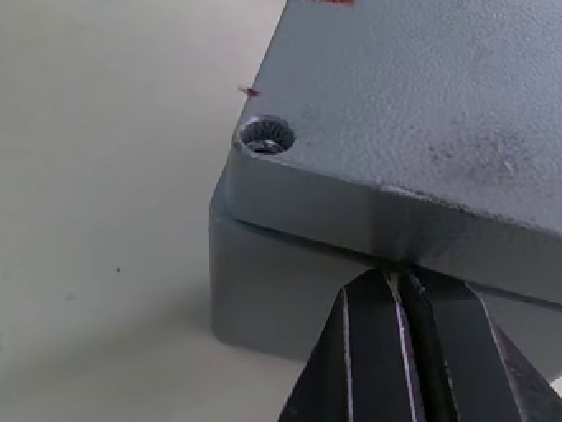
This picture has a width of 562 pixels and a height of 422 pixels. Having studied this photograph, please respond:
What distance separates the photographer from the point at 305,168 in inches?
3.34

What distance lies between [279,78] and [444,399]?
0.052 metres

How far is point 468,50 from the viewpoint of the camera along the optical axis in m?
0.107

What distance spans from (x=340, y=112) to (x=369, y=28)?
0.022m

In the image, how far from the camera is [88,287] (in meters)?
0.142

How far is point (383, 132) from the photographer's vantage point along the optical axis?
0.091 m

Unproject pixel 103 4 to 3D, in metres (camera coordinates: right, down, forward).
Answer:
(-0.053, -0.062, 0.207)

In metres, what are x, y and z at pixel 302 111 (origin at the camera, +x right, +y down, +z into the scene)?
(0.003, -0.014, 0.091)

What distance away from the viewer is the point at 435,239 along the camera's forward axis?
0.294 ft

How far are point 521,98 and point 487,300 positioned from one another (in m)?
0.033

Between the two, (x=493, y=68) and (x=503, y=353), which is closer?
(x=503, y=353)

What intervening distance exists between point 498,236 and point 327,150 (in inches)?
1.03

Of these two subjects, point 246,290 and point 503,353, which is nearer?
point 503,353

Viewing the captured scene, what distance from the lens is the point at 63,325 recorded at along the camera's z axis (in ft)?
0.447

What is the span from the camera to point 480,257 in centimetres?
9.0

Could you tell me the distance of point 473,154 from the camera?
91 mm

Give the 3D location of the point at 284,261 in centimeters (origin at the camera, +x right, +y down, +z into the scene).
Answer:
(0.1, 0.8, 10.1)

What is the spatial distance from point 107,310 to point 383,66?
0.078 m

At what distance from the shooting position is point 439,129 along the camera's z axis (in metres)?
0.093
